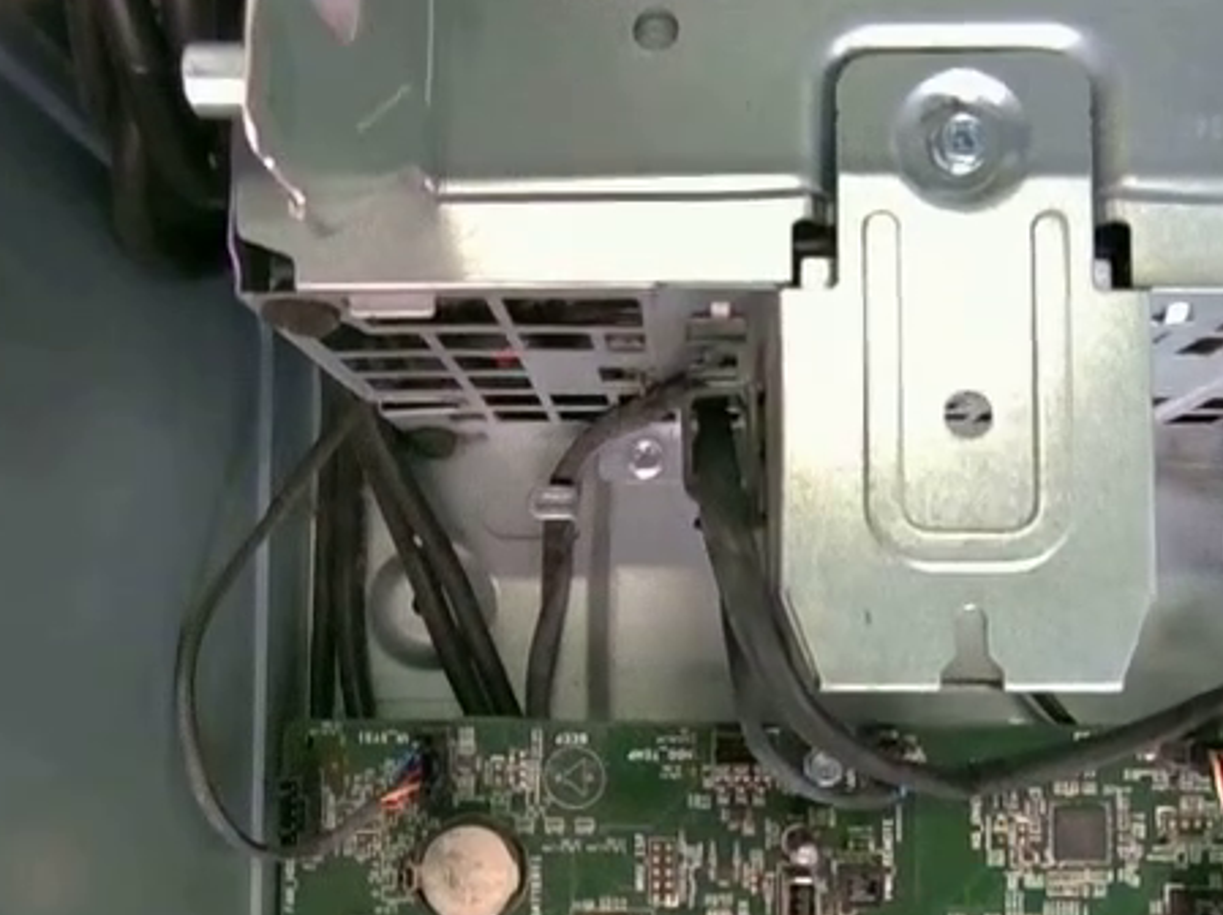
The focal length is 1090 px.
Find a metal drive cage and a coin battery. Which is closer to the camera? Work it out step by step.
Metal drive cage: pixel (960, 358), depth ≈ 13.9 cm
Coin battery: pixel (472, 872), depth ≈ 21.3 cm
Comparison: 13.9 < 21.3
Closer to the camera: metal drive cage
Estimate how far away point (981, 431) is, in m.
0.140
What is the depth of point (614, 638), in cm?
23.5
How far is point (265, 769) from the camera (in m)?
0.214
